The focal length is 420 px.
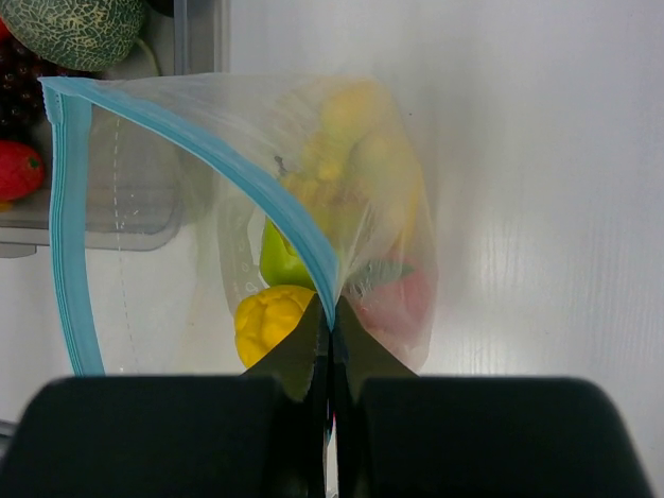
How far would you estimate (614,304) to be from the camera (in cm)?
31.7

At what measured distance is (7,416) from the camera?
0.543 meters

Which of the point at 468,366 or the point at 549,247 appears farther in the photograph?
the point at 468,366

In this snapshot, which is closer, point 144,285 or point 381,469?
point 381,469

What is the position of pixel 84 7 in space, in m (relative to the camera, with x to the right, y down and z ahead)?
(-0.204, -0.199, 0.341)

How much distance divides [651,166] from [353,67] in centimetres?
24.8

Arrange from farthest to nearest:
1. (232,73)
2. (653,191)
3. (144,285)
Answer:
(144,285), (232,73), (653,191)

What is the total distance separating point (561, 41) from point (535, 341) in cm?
23.6

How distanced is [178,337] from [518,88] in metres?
0.406

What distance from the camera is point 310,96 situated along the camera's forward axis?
1.217ft

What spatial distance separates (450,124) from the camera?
1.133 feet

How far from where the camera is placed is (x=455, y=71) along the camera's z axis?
13.43 inches

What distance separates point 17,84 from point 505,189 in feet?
1.626

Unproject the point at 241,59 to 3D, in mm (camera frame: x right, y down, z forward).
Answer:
(-88, -183, 402)

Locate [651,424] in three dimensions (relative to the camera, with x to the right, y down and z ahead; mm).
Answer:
(247, 135, 314)

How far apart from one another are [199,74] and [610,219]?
0.391 metres

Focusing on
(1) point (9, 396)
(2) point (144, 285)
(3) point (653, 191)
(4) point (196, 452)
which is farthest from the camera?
(1) point (9, 396)

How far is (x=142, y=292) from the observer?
459mm

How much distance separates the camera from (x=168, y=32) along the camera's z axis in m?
0.418

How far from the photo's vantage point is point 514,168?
332 mm

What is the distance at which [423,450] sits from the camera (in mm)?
30

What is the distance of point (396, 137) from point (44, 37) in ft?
1.011
